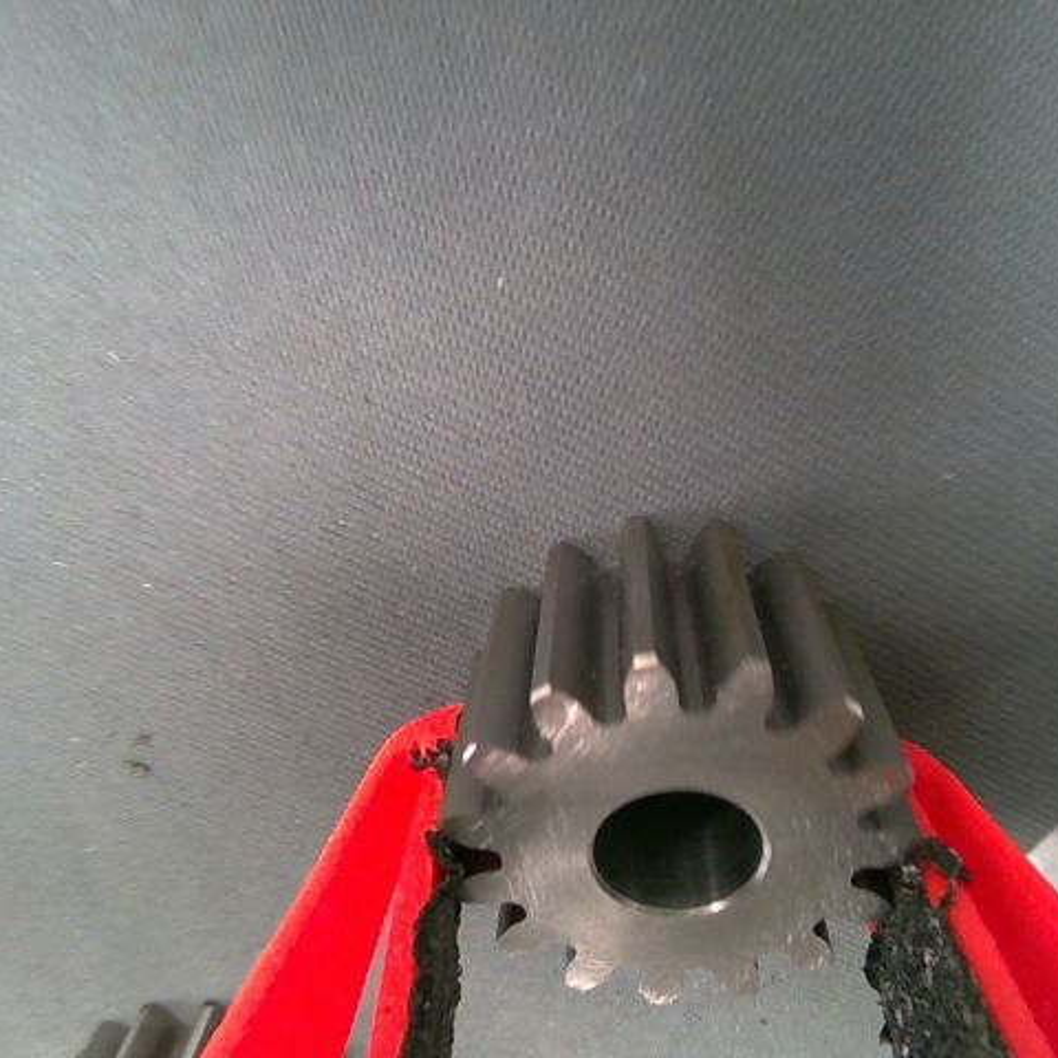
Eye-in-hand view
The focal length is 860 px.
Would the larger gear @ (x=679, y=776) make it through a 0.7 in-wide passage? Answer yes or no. No.
